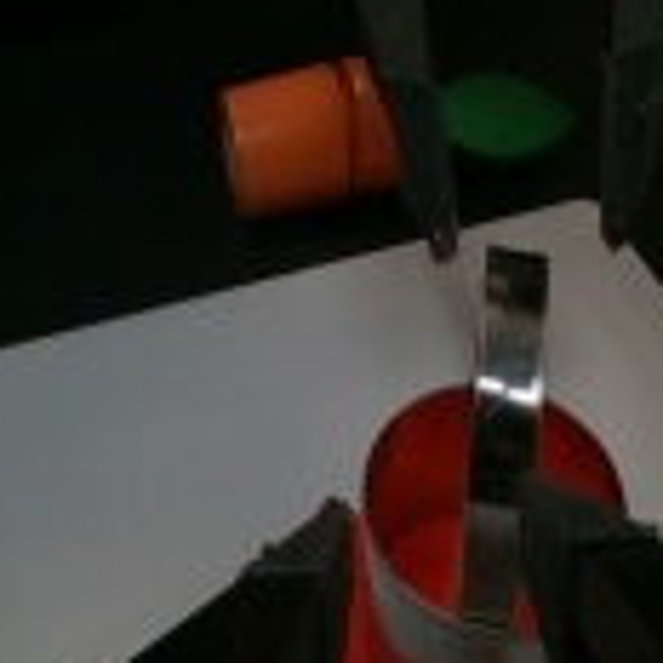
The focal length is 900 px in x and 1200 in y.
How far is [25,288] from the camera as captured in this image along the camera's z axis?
0.31 metres

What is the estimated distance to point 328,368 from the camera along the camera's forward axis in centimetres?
27.8

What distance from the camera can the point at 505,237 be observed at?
31.4 cm

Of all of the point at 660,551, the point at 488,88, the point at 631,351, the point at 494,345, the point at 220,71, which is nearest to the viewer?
the point at 660,551

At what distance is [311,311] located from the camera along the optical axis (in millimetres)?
296

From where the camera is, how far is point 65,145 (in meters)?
0.36

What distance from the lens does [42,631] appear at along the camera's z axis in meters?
0.22

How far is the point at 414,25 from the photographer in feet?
0.70

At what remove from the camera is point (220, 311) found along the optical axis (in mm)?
297

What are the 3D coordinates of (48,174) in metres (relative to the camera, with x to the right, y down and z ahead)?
(-0.106, -0.044, 0.350)

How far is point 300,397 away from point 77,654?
8.5cm

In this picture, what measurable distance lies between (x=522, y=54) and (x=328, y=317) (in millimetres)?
171

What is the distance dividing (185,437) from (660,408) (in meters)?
0.14

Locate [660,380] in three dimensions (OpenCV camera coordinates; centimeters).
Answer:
(10.3, 1.1, 27.1)

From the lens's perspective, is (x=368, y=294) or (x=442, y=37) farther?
(x=442, y=37)

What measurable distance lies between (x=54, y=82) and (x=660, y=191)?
0.831 ft

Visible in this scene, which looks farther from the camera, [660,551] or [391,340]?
[391,340]

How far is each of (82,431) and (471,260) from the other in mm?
134

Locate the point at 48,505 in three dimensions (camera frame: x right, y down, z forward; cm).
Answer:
(-7.6, 3.5, 24.7)

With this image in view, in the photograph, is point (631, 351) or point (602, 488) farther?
point (631, 351)

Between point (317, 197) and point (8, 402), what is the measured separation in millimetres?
113

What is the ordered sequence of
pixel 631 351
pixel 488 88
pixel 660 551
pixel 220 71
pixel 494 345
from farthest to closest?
pixel 220 71 > pixel 488 88 > pixel 631 351 > pixel 494 345 > pixel 660 551

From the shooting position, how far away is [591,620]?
0.11 m
